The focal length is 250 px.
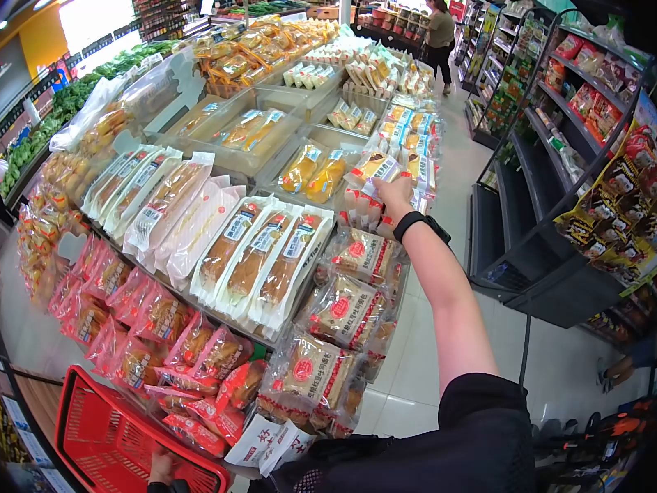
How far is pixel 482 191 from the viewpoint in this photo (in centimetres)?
167.0

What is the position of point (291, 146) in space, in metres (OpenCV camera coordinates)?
(-0.102, -0.283, 0.670)

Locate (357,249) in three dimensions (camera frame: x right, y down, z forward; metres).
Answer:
(0.057, 0.006, 0.500)

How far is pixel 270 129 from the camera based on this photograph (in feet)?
1.899

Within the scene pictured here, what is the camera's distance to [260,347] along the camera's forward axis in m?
0.510

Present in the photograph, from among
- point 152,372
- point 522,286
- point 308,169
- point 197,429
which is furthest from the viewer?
point 522,286

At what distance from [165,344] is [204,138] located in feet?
1.776

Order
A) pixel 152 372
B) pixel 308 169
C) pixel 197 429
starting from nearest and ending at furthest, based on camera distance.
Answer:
pixel 197 429 → pixel 152 372 → pixel 308 169

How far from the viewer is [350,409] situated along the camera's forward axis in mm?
391

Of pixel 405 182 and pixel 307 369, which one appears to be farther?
pixel 405 182

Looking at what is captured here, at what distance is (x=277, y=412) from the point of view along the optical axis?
38.7 centimetres

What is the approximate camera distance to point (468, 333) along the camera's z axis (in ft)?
0.824

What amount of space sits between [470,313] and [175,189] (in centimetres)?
54.9

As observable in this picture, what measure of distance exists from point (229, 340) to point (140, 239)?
26.9 centimetres

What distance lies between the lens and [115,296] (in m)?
0.422

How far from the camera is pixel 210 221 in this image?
0.450 metres

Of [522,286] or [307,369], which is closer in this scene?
[307,369]

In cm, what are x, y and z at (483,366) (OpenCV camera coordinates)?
(16.6, 12.7, 20.9)

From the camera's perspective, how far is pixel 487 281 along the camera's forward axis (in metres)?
1.309

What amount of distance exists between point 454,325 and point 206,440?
0.460m

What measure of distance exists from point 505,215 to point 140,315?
169.8cm

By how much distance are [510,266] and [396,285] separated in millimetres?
1038

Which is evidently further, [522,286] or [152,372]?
[522,286]
